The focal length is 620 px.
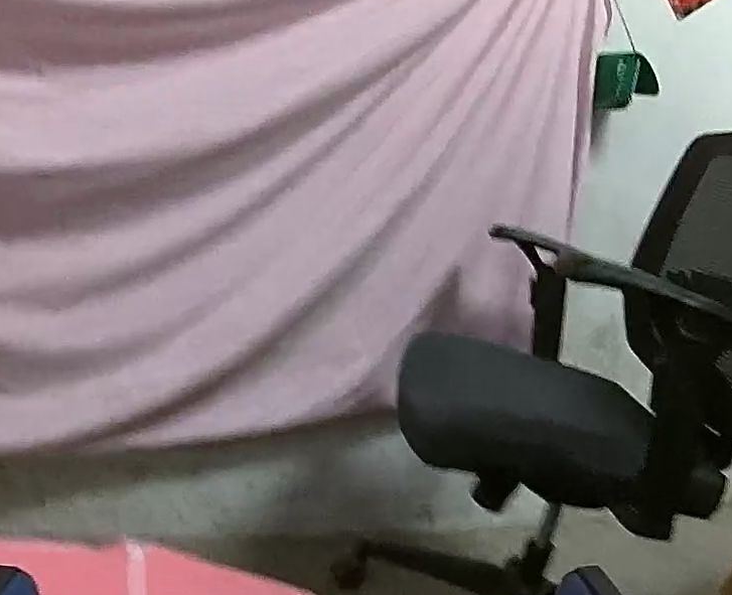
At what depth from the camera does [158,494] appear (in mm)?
1106

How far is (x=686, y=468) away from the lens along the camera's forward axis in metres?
0.59

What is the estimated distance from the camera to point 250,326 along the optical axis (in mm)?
1029

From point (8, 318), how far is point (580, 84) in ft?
3.80

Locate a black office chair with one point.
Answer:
[620,404]

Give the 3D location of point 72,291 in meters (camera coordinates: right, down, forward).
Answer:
(-0.464, -0.021, 0.910)

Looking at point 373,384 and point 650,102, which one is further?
point 650,102

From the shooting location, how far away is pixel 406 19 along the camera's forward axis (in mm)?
1055

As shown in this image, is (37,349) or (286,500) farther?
(286,500)

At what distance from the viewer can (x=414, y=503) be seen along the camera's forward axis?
1.33 meters

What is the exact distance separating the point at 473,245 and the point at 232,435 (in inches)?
22.65

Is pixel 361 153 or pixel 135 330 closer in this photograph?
pixel 135 330

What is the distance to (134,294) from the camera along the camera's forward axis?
0.96m

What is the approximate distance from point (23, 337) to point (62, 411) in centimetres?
14.4

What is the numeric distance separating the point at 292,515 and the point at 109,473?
0.39 m

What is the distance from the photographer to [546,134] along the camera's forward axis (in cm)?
118.3

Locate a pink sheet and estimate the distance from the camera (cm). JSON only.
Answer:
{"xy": [87, 192], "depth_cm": 88.8}

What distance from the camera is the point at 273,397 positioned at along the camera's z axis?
1.09 m

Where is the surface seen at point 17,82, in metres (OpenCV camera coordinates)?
(-0.536, -0.368, 0.834)
